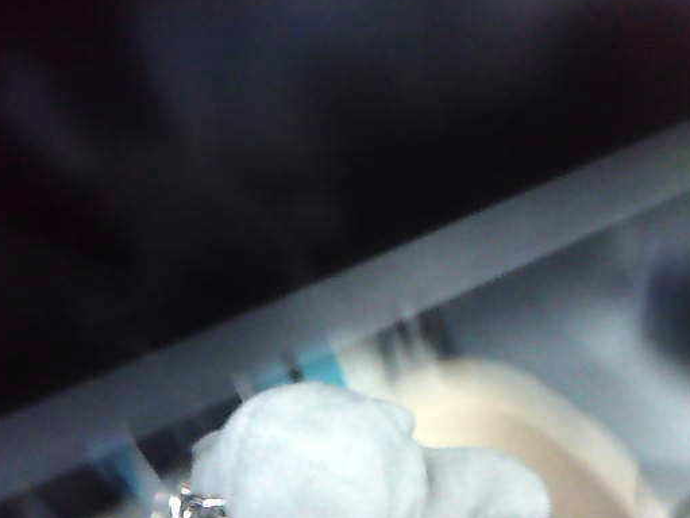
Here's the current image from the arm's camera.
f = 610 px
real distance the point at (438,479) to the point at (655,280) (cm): 21.0
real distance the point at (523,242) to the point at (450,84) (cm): 5.4
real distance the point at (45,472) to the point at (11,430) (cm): 1.5
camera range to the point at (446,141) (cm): 11.2
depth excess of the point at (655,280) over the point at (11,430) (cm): 16.8
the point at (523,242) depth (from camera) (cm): 14.4
